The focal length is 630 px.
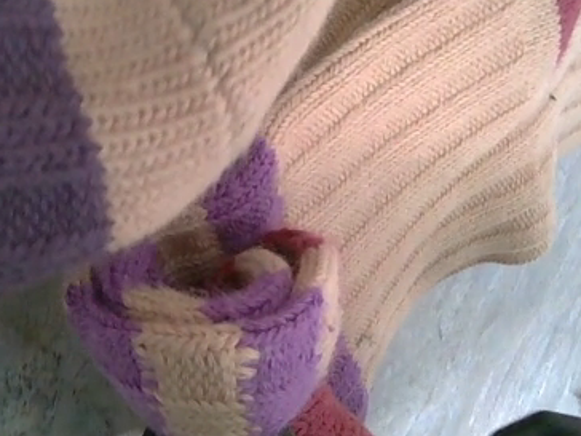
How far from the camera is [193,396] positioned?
63 mm

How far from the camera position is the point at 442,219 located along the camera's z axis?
0.130 m

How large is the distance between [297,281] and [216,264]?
0.015 metres

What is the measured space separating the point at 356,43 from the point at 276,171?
0.074 feet

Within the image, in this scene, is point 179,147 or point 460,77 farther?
point 460,77

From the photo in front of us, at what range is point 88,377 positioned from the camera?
8.8cm

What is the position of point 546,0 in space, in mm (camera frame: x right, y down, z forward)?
(42, -36, 109)

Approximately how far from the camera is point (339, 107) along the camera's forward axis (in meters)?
0.094

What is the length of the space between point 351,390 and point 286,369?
6.1cm

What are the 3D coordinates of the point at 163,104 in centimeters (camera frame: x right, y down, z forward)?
(-1.1, -1.0, 5.2)

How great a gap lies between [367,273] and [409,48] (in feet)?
0.141

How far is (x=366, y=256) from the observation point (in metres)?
0.117

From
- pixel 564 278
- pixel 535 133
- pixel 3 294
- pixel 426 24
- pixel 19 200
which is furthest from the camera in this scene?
pixel 564 278

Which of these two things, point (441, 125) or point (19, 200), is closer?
point (19, 200)

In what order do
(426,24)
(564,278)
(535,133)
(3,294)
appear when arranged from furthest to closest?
(564,278), (535,133), (426,24), (3,294)

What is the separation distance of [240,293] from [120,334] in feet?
0.043

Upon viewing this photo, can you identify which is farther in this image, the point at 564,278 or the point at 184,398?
the point at 564,278

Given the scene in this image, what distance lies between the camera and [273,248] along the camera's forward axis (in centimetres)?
8.0

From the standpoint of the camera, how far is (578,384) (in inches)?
14.78

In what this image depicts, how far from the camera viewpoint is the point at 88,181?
5.1 centimetres

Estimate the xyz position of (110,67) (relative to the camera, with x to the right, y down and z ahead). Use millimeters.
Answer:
(-15, -13, 51)

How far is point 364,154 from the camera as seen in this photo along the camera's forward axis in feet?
0.336

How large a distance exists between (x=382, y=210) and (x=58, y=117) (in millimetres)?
74
